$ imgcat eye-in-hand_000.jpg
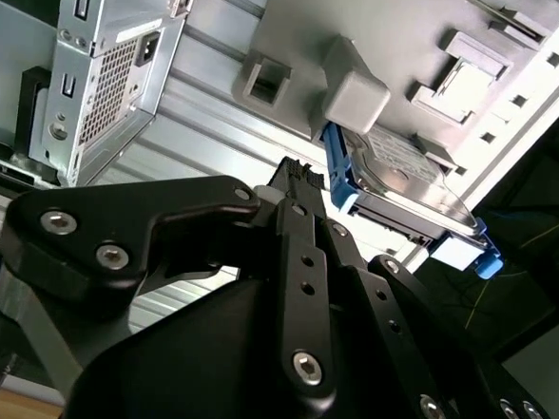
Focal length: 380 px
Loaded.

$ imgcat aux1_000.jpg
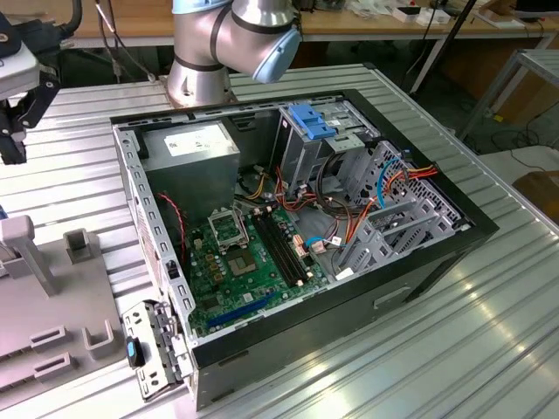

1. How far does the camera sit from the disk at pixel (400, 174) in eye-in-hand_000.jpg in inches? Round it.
10
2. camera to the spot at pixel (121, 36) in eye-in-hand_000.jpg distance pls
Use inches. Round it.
8
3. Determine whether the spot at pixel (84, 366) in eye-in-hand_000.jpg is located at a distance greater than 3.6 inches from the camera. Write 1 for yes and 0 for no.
0
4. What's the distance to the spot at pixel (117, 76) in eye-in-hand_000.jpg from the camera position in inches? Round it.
10
